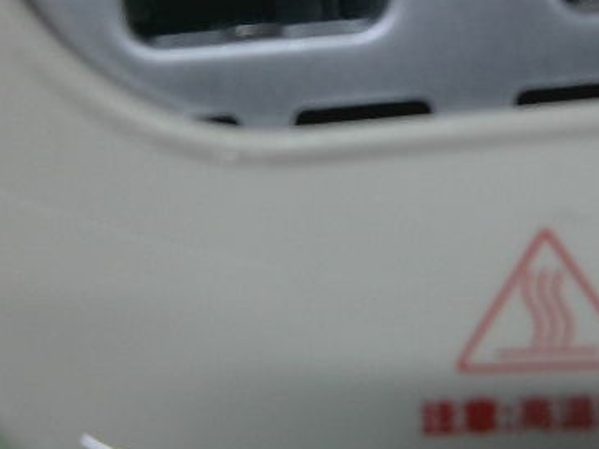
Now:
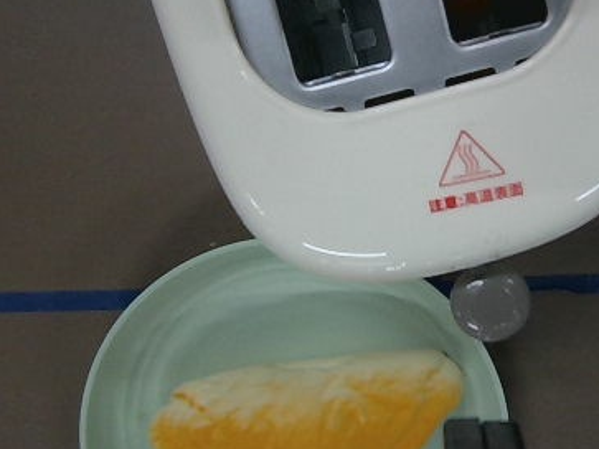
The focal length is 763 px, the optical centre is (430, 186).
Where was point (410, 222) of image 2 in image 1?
[363, 445]
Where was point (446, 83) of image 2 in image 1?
[519, 99]
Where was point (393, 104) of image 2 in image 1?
[372, 131]
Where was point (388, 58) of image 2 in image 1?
[378, 9]
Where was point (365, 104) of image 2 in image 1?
[297, 119]
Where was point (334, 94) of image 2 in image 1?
[218, 80]
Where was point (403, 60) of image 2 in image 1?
[416, 20]
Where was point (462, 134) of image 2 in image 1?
[543, 241]
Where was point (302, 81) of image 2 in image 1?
[140, 31]
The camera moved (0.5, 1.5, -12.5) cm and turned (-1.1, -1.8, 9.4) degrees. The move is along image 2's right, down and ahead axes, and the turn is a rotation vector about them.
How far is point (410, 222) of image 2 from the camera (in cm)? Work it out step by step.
In image 1: (363, 445)
Lens distortion: small
Corrected for the turn = (363, 445) rotated by (1.1, 1.8, -9.4) degrees = (429, 434)
Disparity in y = 434 - 222 = 212 px
Pixels from centre = 434 - 186 = 248 px
Depth = (focal length * move down - pixels from centre * move ahead) / disparity = (763 * 1.5 - 248 * (-12.5)) / 212 = (1144.5 - (-3100)) / 212 = 4244.5 / 212 = 20.0 cm
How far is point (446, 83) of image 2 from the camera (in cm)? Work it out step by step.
In image 1: (519, 99)
Lens distortion: small
Corrected for the turn = (519, 99) rotated by (1.1, 1.8, -9.4) degrees = (527, 68)
Disparity in x = 527 - 446 = 81 px
Pixels from centre = 527 - 430 = 97 px
Depth = (focal length * move right - pixels from centre * move ahead) / disparity = (763 * 0.5 - 97 * (-12.5)) / 81 = (381.5 - (-1212.5)) / 81 = 1594 / 81 = 19.7 cm
